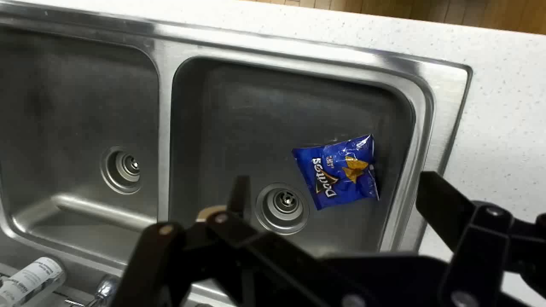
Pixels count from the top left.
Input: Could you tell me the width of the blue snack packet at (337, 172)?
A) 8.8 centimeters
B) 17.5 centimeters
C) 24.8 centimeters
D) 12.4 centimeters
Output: D)
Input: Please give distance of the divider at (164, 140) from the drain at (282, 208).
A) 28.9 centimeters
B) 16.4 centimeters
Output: A)
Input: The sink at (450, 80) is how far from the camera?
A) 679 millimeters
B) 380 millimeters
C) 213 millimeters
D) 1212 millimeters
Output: B)
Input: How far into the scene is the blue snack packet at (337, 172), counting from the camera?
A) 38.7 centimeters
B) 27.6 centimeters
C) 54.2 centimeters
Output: C)
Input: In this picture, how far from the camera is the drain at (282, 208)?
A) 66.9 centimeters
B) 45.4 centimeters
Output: A)
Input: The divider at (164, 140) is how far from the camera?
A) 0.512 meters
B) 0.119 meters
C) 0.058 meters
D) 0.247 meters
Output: A)
